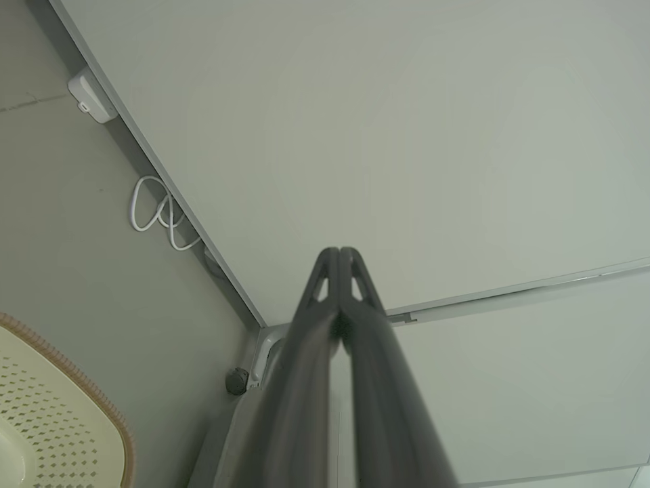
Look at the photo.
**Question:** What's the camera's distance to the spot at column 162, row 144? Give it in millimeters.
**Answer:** 698 millimeters

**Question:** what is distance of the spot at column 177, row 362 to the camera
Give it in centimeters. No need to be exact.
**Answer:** 75 centimeters

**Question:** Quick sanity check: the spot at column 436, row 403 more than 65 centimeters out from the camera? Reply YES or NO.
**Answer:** YES

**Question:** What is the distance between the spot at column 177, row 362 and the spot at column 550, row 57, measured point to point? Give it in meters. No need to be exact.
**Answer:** 0.95 meters

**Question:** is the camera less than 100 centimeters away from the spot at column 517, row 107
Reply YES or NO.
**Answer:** YES

